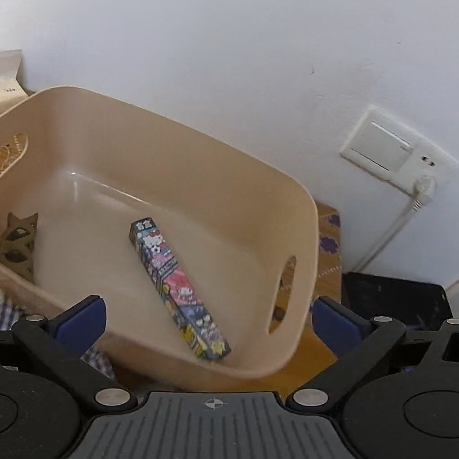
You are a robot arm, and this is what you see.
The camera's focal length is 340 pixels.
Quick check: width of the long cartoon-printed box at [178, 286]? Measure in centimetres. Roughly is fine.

3 centimetres

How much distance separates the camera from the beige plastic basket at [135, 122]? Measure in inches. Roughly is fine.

13 inches

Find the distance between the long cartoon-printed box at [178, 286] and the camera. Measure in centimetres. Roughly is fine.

31 centimetres

